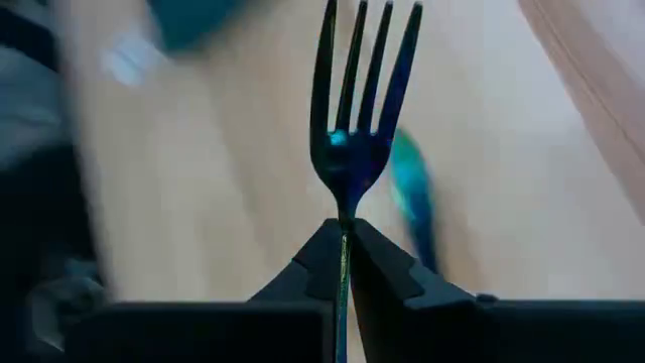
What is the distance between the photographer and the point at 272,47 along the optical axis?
29.1cm

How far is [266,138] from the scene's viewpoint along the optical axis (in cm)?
27.8

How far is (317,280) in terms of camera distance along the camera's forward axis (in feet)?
0.212

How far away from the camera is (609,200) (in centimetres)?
18.2

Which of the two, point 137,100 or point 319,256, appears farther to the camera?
point 137,100

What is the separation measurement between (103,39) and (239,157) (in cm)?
26.5

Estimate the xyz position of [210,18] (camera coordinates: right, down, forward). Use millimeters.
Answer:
(-110, -161, 318)

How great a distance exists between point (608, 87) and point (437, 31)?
110mm

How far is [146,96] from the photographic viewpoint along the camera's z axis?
34.4cm

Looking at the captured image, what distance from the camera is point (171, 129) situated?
0.323 m

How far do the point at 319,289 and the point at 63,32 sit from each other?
542 millimetres

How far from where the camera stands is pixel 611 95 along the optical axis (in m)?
0.190

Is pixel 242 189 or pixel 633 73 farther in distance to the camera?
pixel 242 189

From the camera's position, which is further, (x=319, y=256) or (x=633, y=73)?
(x=633, y=73)

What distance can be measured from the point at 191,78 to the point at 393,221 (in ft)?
0.793

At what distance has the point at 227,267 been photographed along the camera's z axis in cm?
27.2

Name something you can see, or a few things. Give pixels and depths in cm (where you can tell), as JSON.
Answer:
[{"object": "dark blue fork", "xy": [352, 161], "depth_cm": 9.8}, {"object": "tines", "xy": [346, 96]}]

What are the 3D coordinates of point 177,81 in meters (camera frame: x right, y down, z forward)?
(-0.146, -0.103, 0.330)
